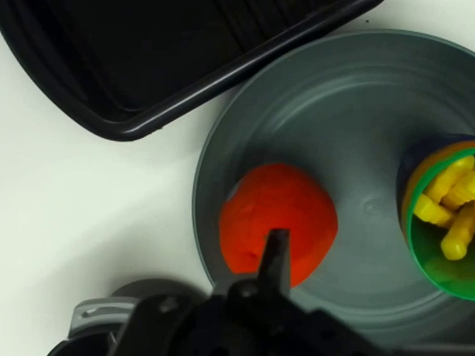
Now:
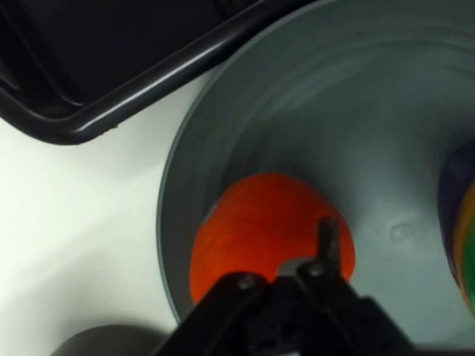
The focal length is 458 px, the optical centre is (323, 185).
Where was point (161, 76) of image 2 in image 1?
[197, 91]
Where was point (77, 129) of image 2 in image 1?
[131, 130]
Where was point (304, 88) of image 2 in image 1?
[302, 100]
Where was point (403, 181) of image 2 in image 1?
[374, 168]
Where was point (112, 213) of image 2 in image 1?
[152, 192]
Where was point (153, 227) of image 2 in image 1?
[184, 203]
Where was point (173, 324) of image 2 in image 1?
[198, 277]
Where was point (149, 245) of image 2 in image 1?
[181, 217]
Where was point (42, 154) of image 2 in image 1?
[99, 147]
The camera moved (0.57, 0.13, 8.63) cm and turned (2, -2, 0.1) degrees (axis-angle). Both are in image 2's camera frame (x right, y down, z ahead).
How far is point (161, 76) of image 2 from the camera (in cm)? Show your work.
In image 1: (197, 91)
Lens distortion: small
With the camera's turn undone = (197, 91) rotated by (-2, 2, -0.1) degrees = (215, 109)
Shift in x = 215 - 161 = 54 px
Pixels from centre = 215 - 323 = -108 px
Depth = (focal length * move right - pixels from centre * move ahead) / shift = (458 * 0.57 - (-108) * 8.63) / 54 = (261.06 - (-932.04)) / 54 = 1193.1 / 54 = 22.1 cm
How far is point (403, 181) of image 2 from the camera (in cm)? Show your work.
In image 1: (374, 168)
Lens distortion: small
With the camera's turn undone = (374, 168) rotated by (-2, 2, -0.1) degrees = (390, 184)
Shift in x = 390 - 403 = -13 px
Pixels from centre = 390 - 323 = 67 px
Depth = (focal length * move right - pixels from centre * move ahead) / shift = (458 * 0.57 - 67 * 8.63) / (-13) = (261.06 - 578.21) / (-13) = -317.15 / (-13) = 24.4 cm
